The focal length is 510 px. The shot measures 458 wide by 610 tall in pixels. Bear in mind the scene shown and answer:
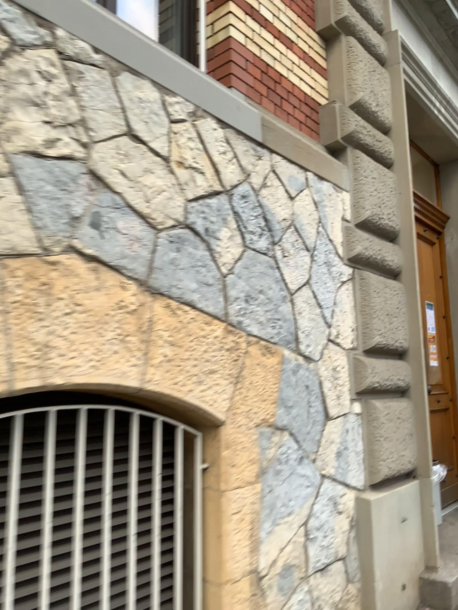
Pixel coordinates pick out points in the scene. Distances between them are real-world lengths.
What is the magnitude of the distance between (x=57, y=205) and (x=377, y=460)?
2.25 meters

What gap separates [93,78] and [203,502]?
1.65m

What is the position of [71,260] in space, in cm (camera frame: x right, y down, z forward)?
(-51, -13, 164)

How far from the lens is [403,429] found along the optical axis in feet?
10.3

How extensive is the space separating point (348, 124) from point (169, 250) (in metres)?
1.85

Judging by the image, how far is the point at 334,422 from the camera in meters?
2.74

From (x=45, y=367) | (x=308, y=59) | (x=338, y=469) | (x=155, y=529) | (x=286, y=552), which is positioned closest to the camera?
(x=45, y=367)

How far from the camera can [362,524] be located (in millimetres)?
2738

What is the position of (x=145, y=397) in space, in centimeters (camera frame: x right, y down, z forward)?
(-31, 37, 189)

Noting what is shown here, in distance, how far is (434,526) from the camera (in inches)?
125

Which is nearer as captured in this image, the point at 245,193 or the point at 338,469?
the point at 245,193

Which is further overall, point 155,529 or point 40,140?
point 155,529

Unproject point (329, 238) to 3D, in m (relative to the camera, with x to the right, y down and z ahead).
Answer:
(0.59, -0.35, 2.93)

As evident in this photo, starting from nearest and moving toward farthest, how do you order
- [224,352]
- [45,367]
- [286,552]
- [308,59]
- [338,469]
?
[45,367]
[224,352]
[286,552]
[338,469]
[308,59]

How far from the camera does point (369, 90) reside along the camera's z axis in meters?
3.47

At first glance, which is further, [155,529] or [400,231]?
[400,231]

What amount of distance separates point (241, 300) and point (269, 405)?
504 mm

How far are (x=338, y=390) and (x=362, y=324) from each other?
45cm

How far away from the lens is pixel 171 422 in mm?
2055

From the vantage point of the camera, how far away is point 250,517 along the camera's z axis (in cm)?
214

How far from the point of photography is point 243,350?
2.22m

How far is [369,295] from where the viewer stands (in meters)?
3.06

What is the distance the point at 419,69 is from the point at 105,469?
3.86 meters
